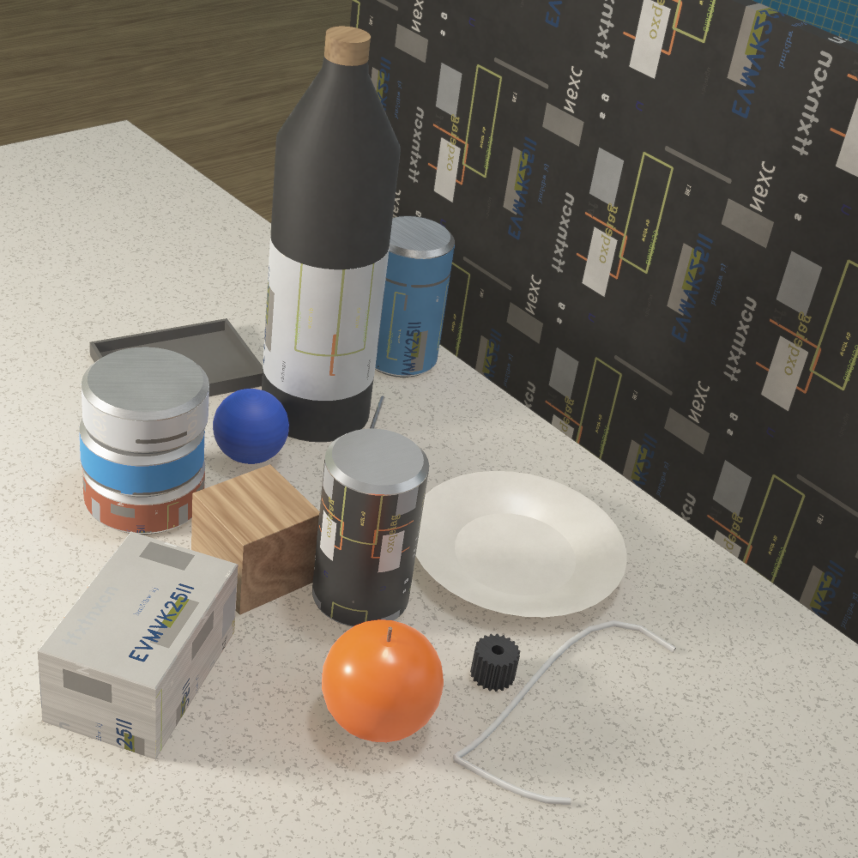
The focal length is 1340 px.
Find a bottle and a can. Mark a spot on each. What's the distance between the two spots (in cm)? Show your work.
Bottle: pixel (329, 245), depth ≈ 94.5 cm
Can: pixel (368, 526), depth ≈ 83.2 cm
Offset in the image plane ≈ 19.2 cm
Depth offset = 94.5 − 83.2 = 11.3 cm
Distance = √(offset in the image plane² + depth offset²) = √(19.2² + 11.3²) = 22.3 cm
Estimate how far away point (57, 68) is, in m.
3.412
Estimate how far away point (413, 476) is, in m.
0.829
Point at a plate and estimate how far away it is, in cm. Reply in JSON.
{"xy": [520, 544], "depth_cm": 97.2}
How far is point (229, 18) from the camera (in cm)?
384.5
